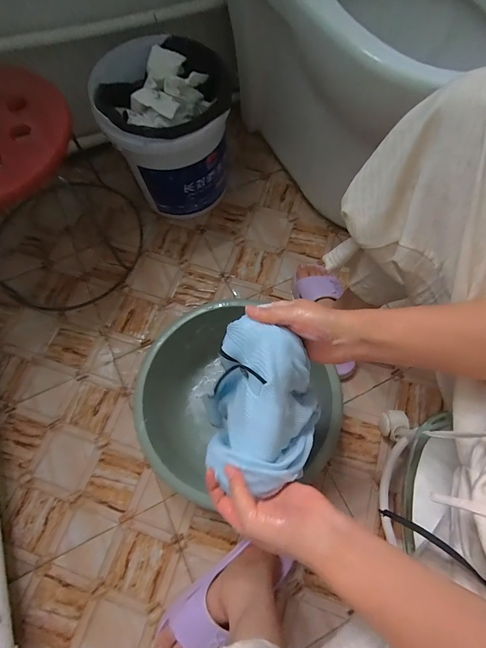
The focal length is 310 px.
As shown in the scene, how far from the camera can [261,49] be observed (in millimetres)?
652

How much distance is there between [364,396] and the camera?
63.6 cm

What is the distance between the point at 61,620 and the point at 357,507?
539mm

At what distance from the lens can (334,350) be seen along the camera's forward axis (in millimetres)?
337

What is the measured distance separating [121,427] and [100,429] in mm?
43

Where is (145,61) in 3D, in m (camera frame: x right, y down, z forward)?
(-0.195, -0.523, 0.625)

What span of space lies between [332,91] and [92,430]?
77.1cm

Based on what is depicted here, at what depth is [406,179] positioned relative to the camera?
0.352m

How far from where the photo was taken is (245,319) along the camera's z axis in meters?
0.353

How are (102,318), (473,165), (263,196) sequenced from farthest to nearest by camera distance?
(263,196) > (102,318) > (473,165)

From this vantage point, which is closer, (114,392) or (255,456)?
(255,456)

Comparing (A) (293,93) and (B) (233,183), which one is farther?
(B) (233,183)

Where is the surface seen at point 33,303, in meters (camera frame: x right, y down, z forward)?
(-0.483, -0.048, 0.723)

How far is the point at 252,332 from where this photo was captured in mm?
341

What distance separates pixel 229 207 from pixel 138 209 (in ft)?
0.765

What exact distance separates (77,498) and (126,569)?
0.153 m

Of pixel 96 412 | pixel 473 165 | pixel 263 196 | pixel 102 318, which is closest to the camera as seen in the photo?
pixel 473 165

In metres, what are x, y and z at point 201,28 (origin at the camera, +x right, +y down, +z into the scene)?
(-0.094, -0.676, 0.719)

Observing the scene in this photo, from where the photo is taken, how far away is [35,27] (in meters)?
0.610

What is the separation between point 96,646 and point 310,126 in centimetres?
103.6

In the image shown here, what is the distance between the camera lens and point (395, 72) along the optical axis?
1.383ft

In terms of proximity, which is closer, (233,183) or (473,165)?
(473,165)

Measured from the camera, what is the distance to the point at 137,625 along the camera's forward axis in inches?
20.67
